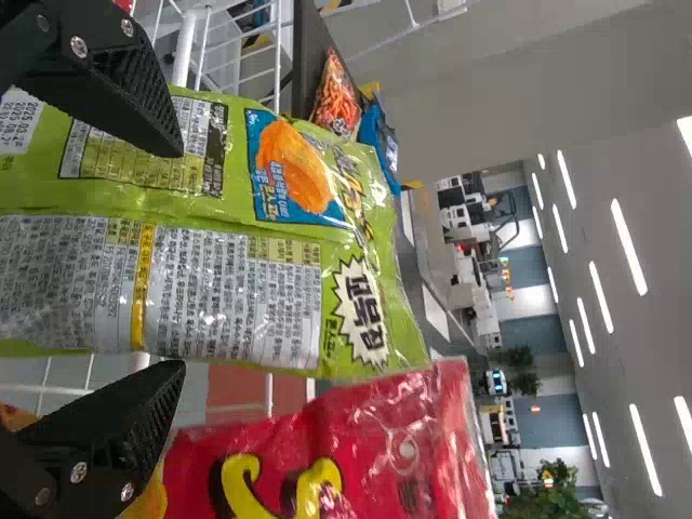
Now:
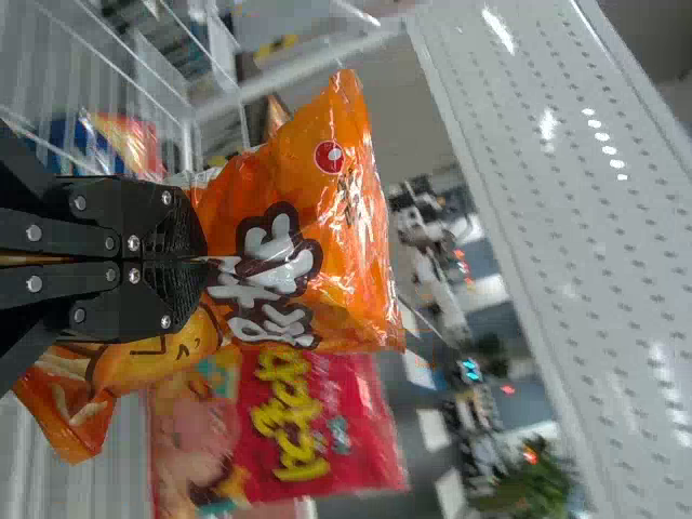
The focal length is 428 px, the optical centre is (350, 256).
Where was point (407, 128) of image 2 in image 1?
[478, 110]
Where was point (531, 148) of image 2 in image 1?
out of view
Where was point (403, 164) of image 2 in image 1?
[466, 153]
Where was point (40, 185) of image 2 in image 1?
on the gripper
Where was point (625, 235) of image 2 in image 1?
out of view
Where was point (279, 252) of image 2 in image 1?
out of view
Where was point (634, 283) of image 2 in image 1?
out of view
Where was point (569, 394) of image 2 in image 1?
out of view
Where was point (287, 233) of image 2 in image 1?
out of view
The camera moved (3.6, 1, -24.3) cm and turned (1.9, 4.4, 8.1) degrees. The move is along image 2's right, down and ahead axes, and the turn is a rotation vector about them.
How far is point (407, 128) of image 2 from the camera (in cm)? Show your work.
In image 1: (478, 110)
Lens distortion: small
With the camera's turn undone = (478, 110) rotated by (-1.9, -4.4, -8.1) degrees = (422, 114)
Parallax in x = 422 - 407 = 15 px
Pixels from centre = 422 - 350 = 72 px
Depth = (focal length * move right - pixels from centre * move ahead) / parallax = (428 * 3.6 - 72 * (-24.3)) / 15 = (1540.8 - (-1749.6)) / 15 = 3290.4 / 15 = 219.4 cm
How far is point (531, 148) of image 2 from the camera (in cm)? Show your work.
In image 1: out of view, so can't triangulate
Depth by eye: about 43.2 cm
